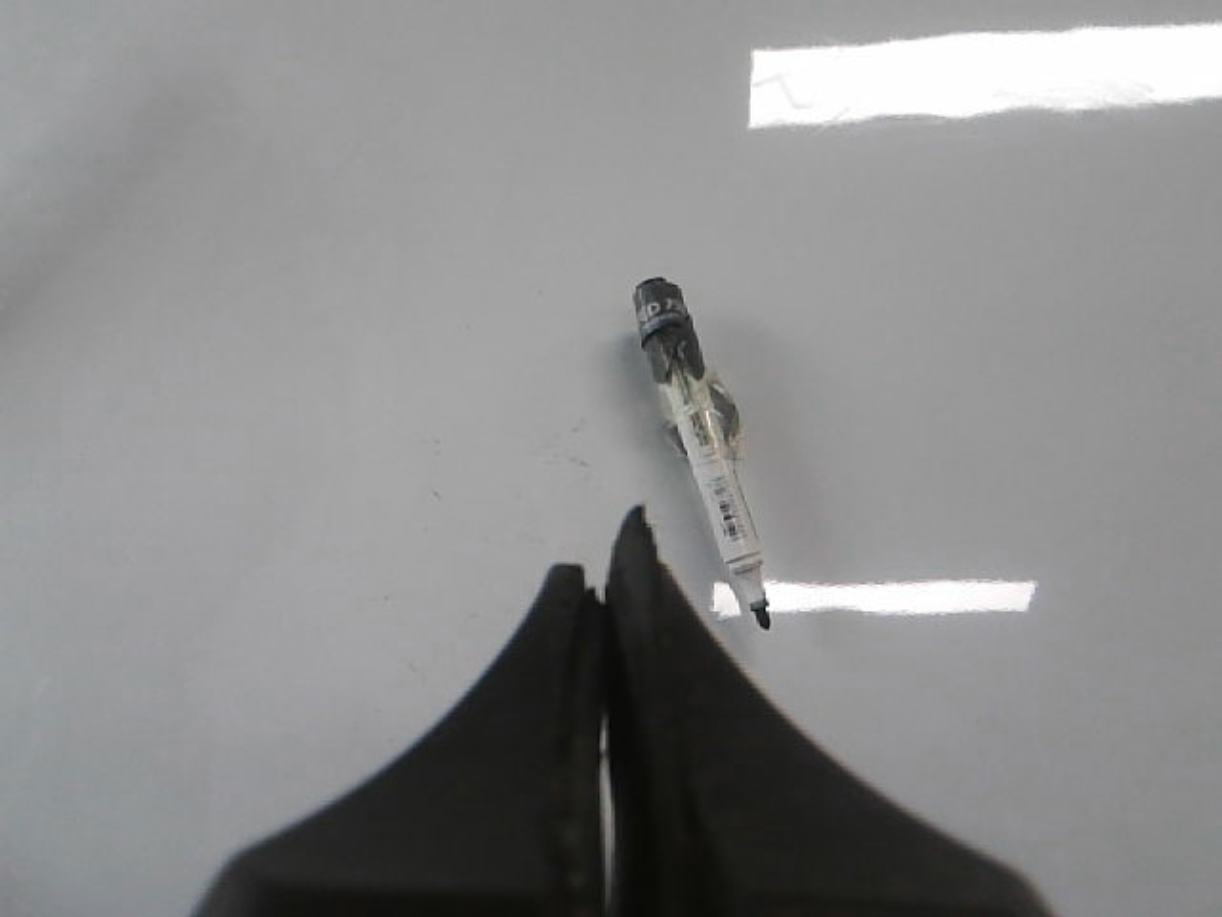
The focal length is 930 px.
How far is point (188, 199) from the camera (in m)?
0.404
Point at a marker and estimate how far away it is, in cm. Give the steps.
Location: (697, 405)
Edge pixels: (649, 279), (761, 568)
Span in pixels = √((761 - 649)² + (568 - 279)²) = 310 px
Real span ≈ 11.7 cm
Depth = focal length × real span / span in pixels = 930 × 11.7 / 310 = 35.1 cm
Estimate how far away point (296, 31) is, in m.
0.420
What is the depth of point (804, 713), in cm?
34.7
